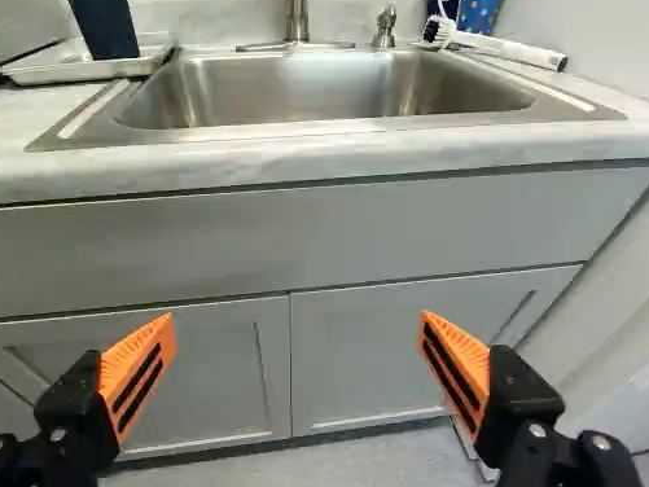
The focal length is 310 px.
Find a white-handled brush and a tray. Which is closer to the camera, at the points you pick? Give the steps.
White-handled brush: pixel (442, 33), depth ≈ 62.7 cm
Tray: pixel (70, 65), depth ≈ 45.8 cm
Comparison: 45.8 < 62.7
Closer to the camera: tray
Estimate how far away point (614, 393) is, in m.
0.49
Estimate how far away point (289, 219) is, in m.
0.34
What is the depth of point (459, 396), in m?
0.14
